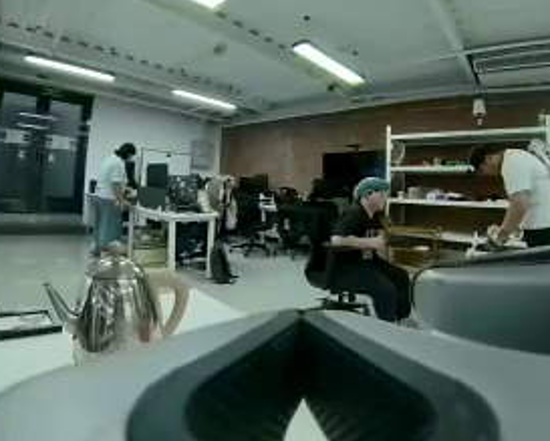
Input: Distance from camera: which is greater, the spot at pixel (246, 53) or the kettle @ (115, 305)?
Output: spot at pixel (246, 53)
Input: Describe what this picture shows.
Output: A shiny kettle with a pale handle stands on a white surface near the gripper, in an office-like workshop with desks, chairs, shelves and three people in the background.
Input: Can you estimate how far the spot at pixel (285, 17) is from the kettle @ (115, 305) in centimeters? Digits only.
Output: 316
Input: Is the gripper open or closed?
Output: Can't tell from this view
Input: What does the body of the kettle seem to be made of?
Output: Shiny metal
Input: Could you estimate how far the spot at pixel (317, 13) is from the camera in centimeters? Digits only.
Output: 256
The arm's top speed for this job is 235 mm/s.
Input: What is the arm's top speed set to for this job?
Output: 235 mm/s
